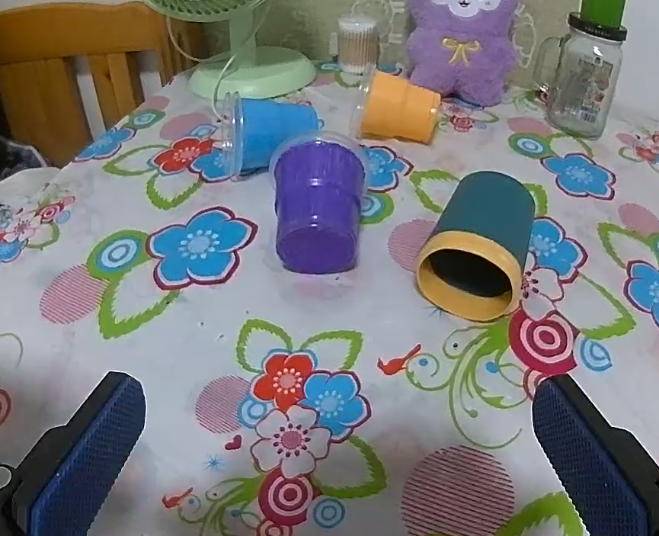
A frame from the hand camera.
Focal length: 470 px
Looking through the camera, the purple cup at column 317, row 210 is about 30.0 centimetres away.
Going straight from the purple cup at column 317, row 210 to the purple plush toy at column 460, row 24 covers 35.6 centimetres.
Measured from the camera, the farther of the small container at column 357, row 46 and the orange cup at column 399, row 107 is the small container.
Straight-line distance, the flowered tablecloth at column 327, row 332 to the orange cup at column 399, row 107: 25.1 centimetres.
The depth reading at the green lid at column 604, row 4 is 38.8 centimetres.
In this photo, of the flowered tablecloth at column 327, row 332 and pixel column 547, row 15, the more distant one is pixel column 547, row 15.
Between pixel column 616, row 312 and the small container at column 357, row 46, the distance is 48.3 centimetres.
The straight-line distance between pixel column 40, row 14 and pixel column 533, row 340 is 93.0 centimetres.
